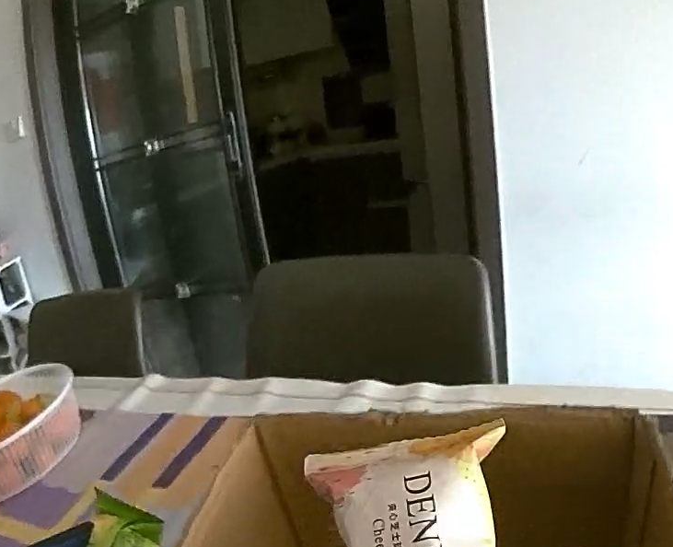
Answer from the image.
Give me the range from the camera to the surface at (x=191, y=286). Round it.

Approximately 1.95 meters.

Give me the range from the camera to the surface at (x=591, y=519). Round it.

Approximately 0.30 meters.

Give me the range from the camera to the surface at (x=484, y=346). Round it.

Approximately 0.72 meters.

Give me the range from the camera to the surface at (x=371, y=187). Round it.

Approximately 3.43 meters.

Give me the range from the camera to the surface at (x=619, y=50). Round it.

Approximately 1.08 meters.

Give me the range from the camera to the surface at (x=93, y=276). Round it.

Approximately 2.05 meters.

